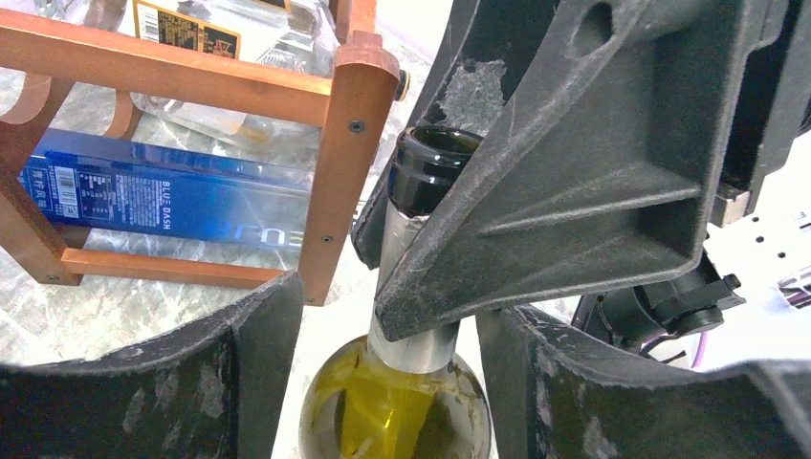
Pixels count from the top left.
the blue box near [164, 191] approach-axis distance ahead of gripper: 144 millimetres
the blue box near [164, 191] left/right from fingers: left: 183 millimetres
